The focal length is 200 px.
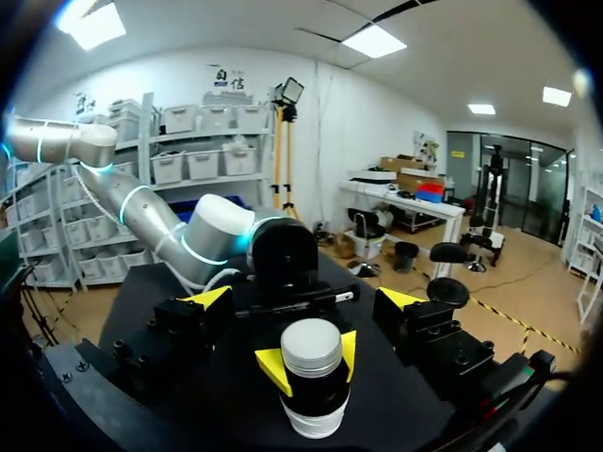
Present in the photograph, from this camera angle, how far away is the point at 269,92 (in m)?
1.524

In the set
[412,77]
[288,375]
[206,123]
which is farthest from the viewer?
[412,77]

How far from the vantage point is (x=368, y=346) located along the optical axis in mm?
298

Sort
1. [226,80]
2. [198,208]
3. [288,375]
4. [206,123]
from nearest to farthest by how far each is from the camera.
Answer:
[288,375] < [198,208] < [206,123] < [226,80]

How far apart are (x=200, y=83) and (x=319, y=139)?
1.673 meters

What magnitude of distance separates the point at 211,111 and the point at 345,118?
6.087ft

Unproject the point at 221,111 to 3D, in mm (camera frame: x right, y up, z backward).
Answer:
(-738, 973, -1432)

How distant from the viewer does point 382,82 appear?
2.605 metres

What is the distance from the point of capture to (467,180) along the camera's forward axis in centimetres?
382.0

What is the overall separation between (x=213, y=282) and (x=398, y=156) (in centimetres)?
362.3

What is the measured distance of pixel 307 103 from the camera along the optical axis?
220.9 cm

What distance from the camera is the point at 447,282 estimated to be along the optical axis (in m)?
1.033

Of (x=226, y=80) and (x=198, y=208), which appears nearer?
(x=198, y=208)

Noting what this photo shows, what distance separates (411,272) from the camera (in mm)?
1825

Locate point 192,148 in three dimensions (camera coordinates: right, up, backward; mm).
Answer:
(-1153, 755, -1681)

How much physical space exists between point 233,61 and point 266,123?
108.1 centimetres

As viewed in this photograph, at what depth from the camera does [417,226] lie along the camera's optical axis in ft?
9.432

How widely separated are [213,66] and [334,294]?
2549 mm

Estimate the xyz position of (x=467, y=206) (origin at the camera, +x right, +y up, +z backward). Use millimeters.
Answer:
(4052, 400, -3760)

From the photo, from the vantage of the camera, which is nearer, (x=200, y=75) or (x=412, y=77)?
(x=200, y=75)

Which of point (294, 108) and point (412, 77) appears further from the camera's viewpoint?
point (412, 77)

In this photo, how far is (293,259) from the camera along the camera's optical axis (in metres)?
0.192

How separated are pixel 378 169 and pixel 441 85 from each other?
7.082ft
